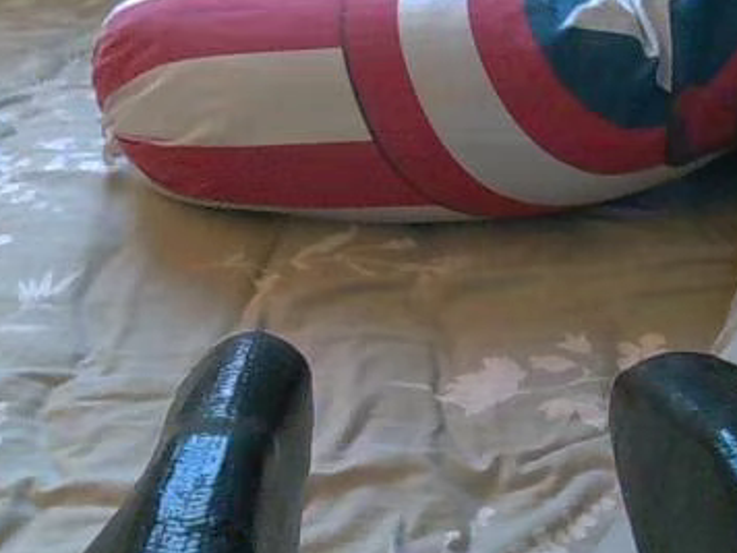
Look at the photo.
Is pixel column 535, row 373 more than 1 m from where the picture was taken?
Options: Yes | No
No
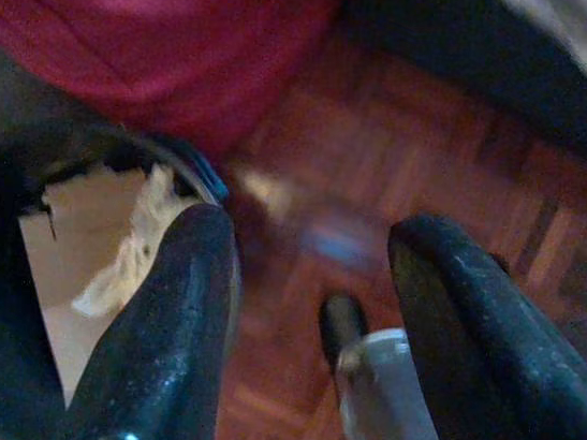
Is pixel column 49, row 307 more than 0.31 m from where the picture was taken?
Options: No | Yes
Yes
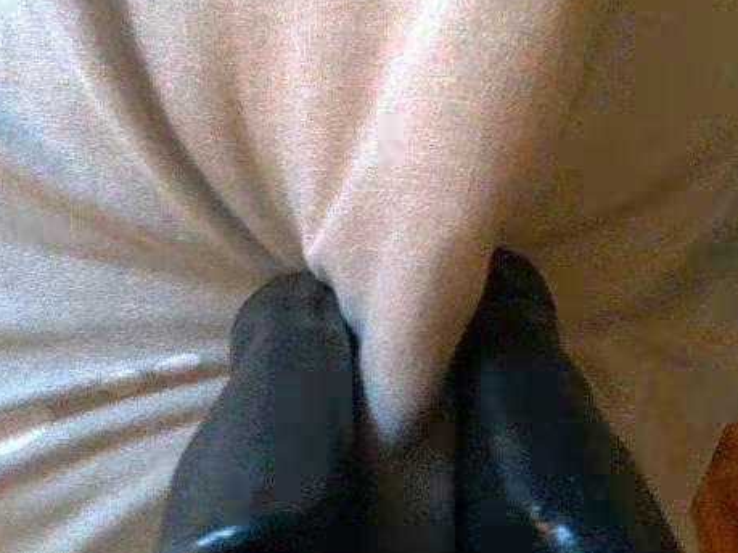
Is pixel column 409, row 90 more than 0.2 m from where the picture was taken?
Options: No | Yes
No
